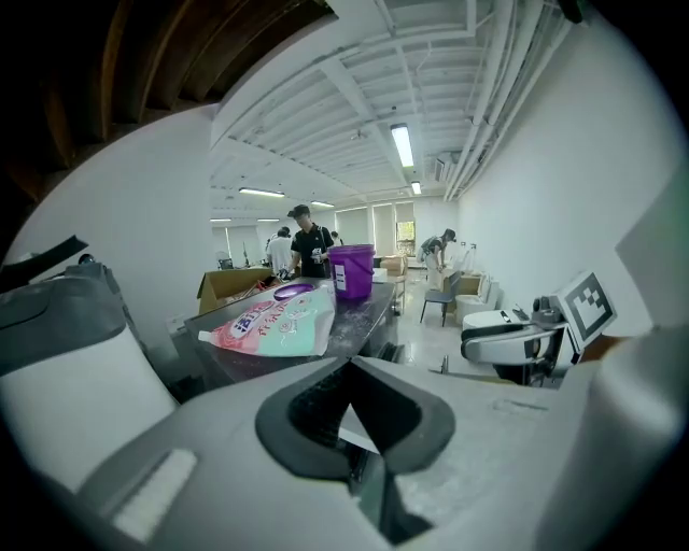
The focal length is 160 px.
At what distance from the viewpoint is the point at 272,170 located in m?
2.65

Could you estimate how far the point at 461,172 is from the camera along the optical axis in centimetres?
251.0

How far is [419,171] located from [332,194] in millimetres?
2518

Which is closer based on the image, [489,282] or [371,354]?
[371,354]

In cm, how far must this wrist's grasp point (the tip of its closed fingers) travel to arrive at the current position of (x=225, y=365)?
26.6

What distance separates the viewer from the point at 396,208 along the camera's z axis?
4587mm

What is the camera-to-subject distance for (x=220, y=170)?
2.13m

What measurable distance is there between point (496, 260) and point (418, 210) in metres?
2.97

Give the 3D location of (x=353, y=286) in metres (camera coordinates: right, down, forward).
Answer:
(0.023, 0.033, 0.509)

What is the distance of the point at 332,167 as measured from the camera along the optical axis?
9.754 feet

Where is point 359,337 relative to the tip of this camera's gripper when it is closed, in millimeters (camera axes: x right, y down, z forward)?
(17, 66, 196)

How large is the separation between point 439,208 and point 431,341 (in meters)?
4.06

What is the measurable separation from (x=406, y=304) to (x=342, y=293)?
9.019 ft

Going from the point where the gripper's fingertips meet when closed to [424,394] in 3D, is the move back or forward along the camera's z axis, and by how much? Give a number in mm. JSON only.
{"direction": "back", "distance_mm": 52}

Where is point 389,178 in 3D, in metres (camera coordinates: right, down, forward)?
(1.051, -2.421, 3.570)

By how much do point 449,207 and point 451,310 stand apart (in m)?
3.40

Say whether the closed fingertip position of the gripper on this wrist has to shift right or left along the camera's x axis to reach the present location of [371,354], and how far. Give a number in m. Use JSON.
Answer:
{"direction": "right", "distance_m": 0.045}

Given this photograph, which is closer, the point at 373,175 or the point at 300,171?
the point at 300,171

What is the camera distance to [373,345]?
321 mm

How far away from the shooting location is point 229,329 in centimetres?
27.1

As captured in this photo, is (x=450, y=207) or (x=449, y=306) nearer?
(x=449, y=306)

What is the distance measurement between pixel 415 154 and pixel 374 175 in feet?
4.36

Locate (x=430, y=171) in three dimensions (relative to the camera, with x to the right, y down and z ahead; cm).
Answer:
(187.0, -234.8, 303.0)

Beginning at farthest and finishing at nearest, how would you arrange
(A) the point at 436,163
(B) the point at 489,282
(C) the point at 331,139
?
1. (A) the point at 436,163
2. (C) the point at 331,139
3. (B) the point at 489,282

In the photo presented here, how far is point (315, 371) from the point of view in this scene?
0.08 meters

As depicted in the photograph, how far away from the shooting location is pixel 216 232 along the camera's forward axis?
361.2 cm

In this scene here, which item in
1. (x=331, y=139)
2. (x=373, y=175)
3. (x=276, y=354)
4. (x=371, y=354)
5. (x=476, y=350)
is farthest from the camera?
(x=373, y=175)
